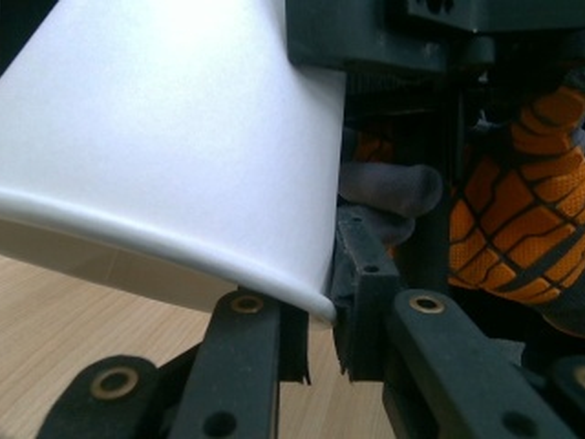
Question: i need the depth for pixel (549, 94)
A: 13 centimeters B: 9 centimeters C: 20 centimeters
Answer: A

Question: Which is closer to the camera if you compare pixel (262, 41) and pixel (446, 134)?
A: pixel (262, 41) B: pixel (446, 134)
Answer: A

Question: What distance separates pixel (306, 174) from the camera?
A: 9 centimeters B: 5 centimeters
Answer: A

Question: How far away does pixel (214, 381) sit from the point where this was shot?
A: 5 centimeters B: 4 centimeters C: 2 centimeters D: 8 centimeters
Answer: A

